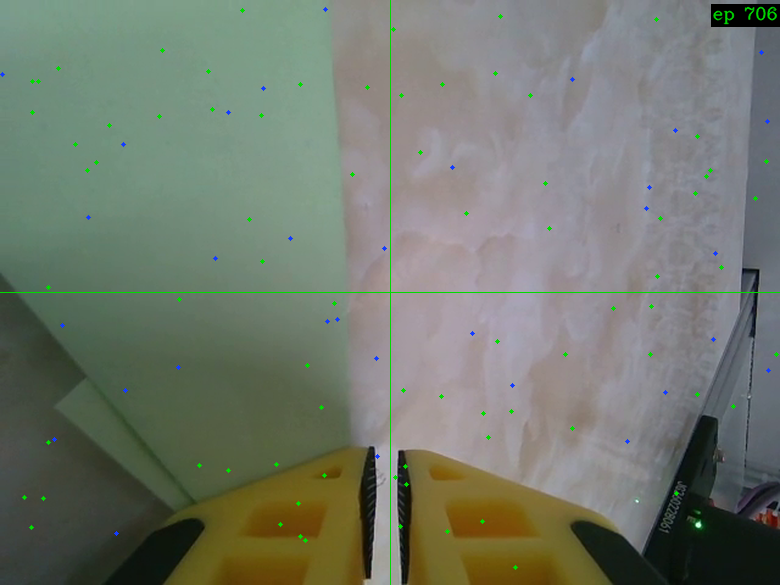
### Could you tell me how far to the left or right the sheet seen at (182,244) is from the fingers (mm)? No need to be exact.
29 left

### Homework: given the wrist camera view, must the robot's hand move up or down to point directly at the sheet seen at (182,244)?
up

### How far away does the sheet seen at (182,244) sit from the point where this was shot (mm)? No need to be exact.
68

